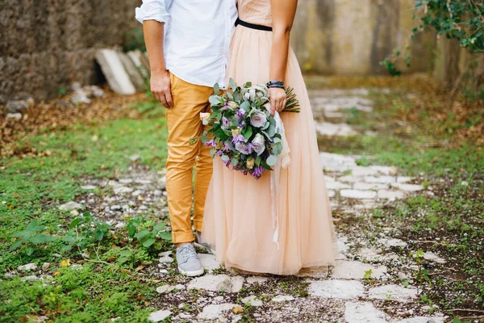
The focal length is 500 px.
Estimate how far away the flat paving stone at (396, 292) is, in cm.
257.8
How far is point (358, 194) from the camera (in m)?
4.211
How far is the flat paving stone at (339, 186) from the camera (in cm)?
444.1
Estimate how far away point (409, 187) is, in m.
4.312
